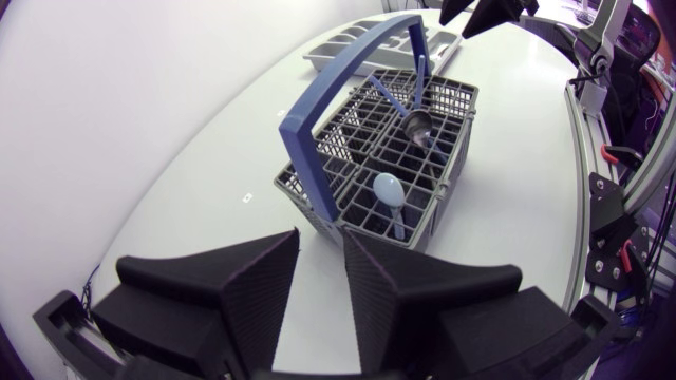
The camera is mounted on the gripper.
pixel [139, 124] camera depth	49.3 centimetres
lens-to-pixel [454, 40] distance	48.1 centimetres
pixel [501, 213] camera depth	24.8 centimetres
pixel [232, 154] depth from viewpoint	50.2 centimetres
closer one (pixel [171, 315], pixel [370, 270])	pixel [171, 315]
